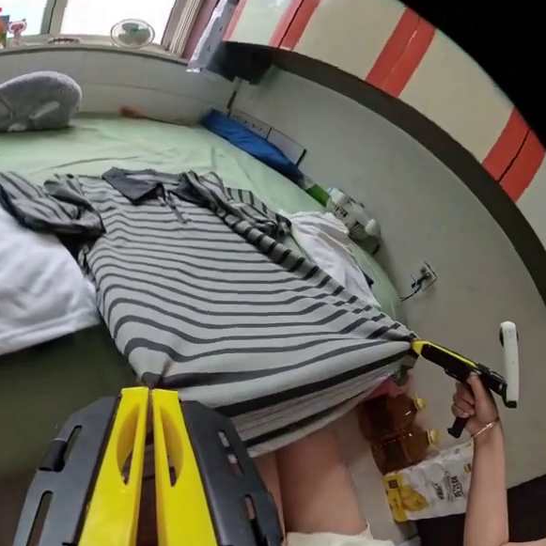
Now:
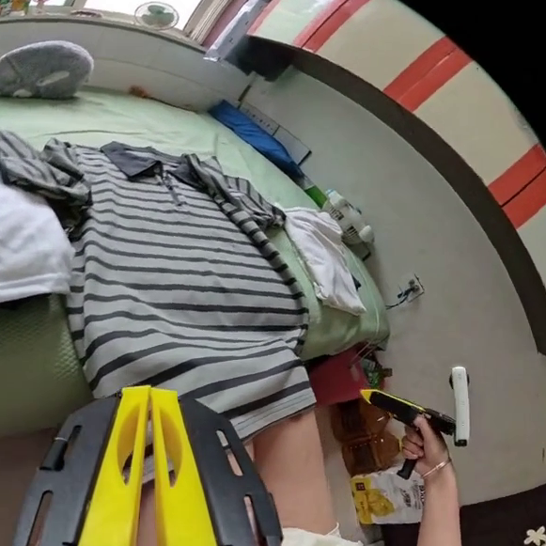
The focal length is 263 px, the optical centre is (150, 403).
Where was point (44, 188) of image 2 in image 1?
[58, 225]
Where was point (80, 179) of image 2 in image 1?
[88, 208]
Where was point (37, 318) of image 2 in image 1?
[64, 357]
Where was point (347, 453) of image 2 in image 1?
[377, 451]
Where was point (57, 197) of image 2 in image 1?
[71, 232]
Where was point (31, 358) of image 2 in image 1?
[62, 394]
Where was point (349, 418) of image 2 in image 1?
[376, 416]
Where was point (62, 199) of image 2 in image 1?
[76, 233]
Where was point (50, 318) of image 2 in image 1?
[76, 355]
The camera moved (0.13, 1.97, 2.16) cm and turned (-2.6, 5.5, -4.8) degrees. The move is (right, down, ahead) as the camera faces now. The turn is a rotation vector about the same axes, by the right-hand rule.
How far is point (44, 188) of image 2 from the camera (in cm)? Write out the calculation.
In image 1: (58, 225)
Lens distortion: too large to triangulate
Depth ≈ 33.3 cm
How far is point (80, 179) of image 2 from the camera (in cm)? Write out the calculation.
In image 1: (88, 208)
Lens distortion: too large to triangulate
Depth ≈ 41.2 cm
